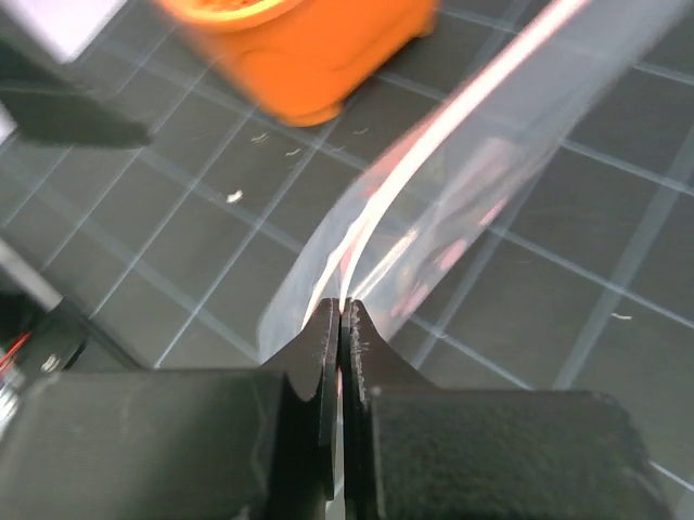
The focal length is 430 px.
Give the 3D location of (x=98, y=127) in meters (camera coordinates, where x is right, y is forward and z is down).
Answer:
(-0.111, 0.186, -0.059)

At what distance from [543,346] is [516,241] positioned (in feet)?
0.308

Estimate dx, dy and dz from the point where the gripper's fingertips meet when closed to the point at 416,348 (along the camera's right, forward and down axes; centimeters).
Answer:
(6.2, 21.9, 5.9)

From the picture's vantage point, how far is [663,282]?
34.0cm

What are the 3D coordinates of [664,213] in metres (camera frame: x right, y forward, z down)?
(0.268, 0.357, -0.039)

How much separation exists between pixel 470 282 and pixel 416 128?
0.566ft

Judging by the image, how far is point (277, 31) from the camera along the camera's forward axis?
332 mm

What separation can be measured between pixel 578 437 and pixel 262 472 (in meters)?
0.025

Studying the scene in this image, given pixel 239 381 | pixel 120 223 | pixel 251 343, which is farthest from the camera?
pixel 120 223

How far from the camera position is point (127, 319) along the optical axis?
445mm

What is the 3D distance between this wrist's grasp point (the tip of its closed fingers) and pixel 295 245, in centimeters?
28.5

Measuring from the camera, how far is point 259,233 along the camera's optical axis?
442 mm

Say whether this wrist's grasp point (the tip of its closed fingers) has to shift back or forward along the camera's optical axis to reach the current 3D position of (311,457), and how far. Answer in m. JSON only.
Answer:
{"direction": "back", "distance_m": 0.091}

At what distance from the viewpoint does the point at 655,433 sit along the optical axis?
30.9 centimetres

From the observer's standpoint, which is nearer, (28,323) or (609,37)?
(609,37)

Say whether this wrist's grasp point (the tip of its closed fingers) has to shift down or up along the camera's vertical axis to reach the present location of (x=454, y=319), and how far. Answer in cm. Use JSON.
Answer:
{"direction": "down", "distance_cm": 3.4}

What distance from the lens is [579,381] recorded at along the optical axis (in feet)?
1.086

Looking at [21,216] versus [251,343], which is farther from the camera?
[21,216]

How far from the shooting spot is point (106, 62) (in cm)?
58.9

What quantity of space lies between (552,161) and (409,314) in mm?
197

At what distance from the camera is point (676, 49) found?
403 millimetres

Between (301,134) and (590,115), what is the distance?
0.291m

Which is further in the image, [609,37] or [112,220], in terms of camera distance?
[112,220]

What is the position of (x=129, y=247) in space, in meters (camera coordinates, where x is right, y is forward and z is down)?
(-0.246, 0.475, -0.014)

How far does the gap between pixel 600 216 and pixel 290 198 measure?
294 mm

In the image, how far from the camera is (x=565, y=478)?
29mm

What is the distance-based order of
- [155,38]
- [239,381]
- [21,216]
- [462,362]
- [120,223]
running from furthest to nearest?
1. [155,38]
2. [21,216]
3. [120,223]
4. [462,362]
5. [239,381]
